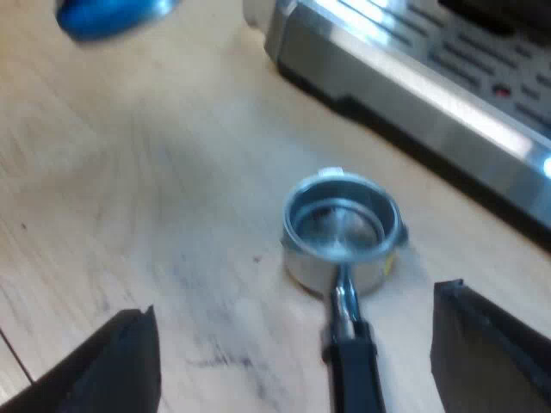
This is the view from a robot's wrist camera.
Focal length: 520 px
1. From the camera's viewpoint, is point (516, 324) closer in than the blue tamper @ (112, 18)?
Yes
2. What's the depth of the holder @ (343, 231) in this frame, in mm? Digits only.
280
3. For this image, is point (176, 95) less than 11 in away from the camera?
No
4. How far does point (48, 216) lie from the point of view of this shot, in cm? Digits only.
30.6
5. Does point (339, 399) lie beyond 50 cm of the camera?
No
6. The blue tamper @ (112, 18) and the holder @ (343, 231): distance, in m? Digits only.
0.154
